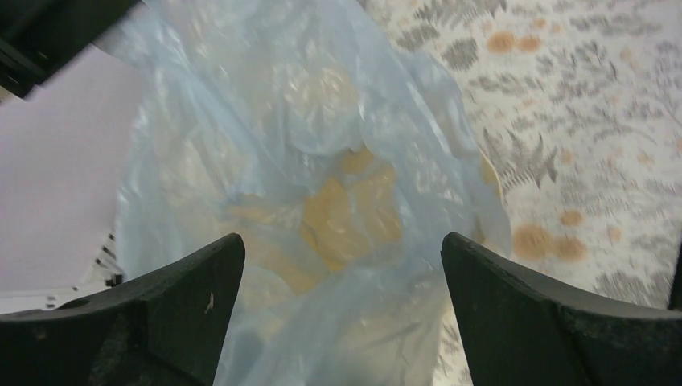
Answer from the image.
1. Tell me how far into the scene the surface at x=576, y=326 sits, measured from the camera. Report lengths in m. Round it. Number only.
0.06
2. quick check: the surface at x=500, y=50 or the surface at x=544, y=248 closer to cam?
surface at x=544, y=248
3. Which one is more distant from the lens: the surface at x=88, y=316 or the surface at x=655, y=59?
surface at x=655, y=59
4. depth of the surface at x=540, y=211
Report lengths in m. Round it. Number only.
0.44
5. Quick one: depth of the surface at x=53, y=227, in m? Round it. Number only.
0.68
